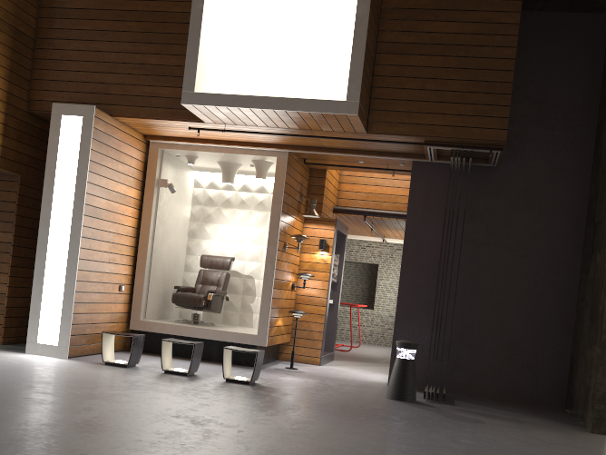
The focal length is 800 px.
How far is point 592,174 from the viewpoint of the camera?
1037 centimetres

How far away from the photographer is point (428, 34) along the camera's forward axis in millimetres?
9624

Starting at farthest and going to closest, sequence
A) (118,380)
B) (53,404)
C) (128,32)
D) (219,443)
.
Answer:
(128,32) → (118,380) → (53,404) → (219,443)

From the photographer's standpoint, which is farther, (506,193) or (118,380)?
(506,193)

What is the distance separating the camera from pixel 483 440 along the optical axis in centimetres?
705

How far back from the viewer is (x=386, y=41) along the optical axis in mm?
9704

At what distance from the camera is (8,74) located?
32.8ft

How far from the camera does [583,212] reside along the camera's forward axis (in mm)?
10465

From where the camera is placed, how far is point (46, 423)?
553cm

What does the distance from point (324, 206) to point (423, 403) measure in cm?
448

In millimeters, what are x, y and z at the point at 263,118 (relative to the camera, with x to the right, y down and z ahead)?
(-460, -1251, 9406)

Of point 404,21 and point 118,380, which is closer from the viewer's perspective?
point 118,380

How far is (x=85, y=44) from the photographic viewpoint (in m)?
10.4

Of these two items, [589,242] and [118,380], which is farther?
[589,242]

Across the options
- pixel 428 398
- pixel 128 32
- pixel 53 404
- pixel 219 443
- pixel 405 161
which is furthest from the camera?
pixel 405 161

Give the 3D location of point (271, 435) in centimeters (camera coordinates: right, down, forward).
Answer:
(-24, 160, 608)

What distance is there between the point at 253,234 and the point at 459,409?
16.2 feet

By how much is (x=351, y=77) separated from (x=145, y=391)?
3.95m

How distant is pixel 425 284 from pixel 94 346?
14.5ft

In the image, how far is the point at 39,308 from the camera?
31.7 ft

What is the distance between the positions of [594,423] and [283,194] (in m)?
4.96

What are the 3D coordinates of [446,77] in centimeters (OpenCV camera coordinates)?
(166, -172, 953)

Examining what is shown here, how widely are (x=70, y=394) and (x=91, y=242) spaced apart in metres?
3.35
